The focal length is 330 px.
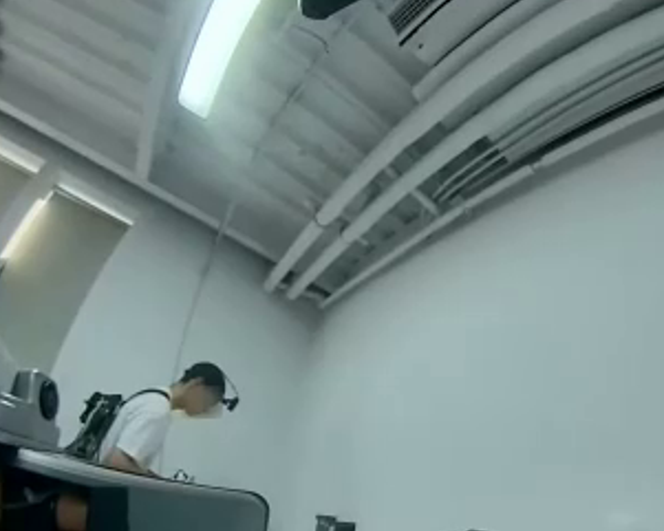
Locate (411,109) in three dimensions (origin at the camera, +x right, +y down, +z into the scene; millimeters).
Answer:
(361, -829, 1736)

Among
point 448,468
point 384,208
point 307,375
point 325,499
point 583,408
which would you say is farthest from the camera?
point 307,375

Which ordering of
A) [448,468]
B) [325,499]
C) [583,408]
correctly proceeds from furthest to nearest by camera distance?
[325,499], [448,468], [583,408]

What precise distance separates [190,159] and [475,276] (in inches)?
83.69

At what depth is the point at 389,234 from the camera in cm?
238.5

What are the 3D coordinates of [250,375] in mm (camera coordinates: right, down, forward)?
(-607, 747, 2402)

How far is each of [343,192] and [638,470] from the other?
5.557 ft

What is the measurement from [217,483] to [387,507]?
1411 millimetres

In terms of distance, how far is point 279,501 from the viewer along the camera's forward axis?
6.149ft

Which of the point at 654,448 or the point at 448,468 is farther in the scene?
the point at 448,468

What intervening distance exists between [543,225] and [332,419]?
1438 millimetres

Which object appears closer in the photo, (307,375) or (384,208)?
(384,208)

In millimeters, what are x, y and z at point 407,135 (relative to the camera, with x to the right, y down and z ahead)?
(284, -557, 1420)

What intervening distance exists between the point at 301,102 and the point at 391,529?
208.5 centimetres

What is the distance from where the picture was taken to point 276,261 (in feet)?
8.964

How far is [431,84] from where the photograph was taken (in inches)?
51.35

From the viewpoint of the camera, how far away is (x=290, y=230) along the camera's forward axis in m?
2.750

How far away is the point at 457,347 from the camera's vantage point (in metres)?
1.133

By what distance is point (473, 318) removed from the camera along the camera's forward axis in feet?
3.758

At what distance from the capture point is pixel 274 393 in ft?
7.855

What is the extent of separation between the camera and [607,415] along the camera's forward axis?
510 mm

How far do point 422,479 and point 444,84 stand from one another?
4.725ft

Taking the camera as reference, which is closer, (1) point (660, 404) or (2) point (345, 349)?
(1) point (660, 404)
